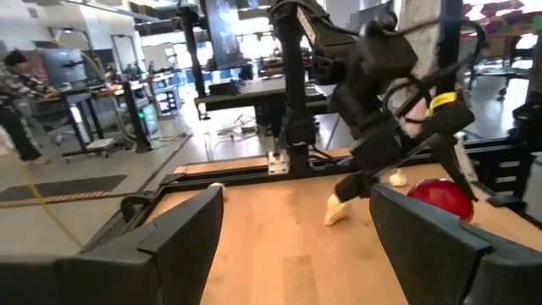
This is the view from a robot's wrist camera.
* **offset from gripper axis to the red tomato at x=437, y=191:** right by 7 in, then down by 4 in
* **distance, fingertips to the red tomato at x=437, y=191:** 11 in
